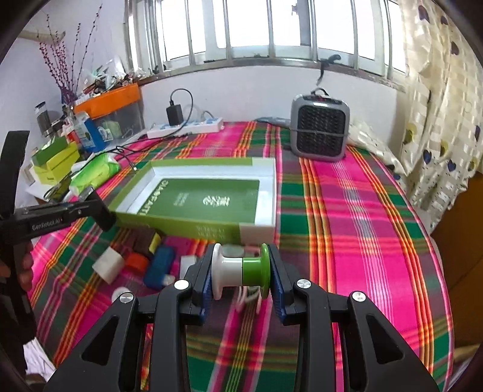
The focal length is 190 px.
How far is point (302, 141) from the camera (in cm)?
33.3
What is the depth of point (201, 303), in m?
0.07
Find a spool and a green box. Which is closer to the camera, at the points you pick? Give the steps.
Spool: at (228, 271), depth ≈ 9.3 cm
Green box: at (223, 200), depth ≈ 27.4 cm
Depths: 9.3 < 27.4
Answer: spool
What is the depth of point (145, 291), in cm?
17.0
